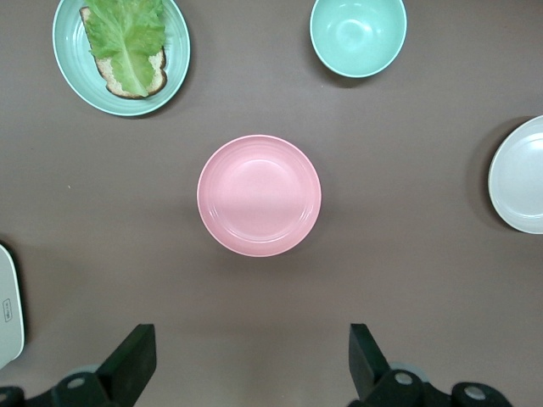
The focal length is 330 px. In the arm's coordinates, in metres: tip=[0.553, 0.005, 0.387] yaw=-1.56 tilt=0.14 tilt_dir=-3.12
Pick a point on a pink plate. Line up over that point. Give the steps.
Pink plate: at (260, 195)
Where the gripper would land: (267, 191)
Offset right in the image ≈ -0.013 m
Offset up in the image ≈ -0.006 m
Image right, in the arm's axes = (cos(yaw), sin(yaw)) = (cos(-1.56), sin(-1.56)) = (0.011, -1.000)
Image up, in the arm's axes = (-sin(yaw), cos(yaw)) = (1.000, 0.011)
Move = offset right × image right + offset up × image up = -0.013 × (0.011, -1.000) + (-0.006) × (1.000, 0.011) = (-0.006, 0.013) m
Goal = tip + move = (0.553, 0.005) + (-0.006, 0.013) = (0.547, 0.018) m
Length of the move = √((-0.006)² + 0.013²) = 0.014 m
Lined up to begin with (within 0.02 m)? 0.014 < 0.02, so yes
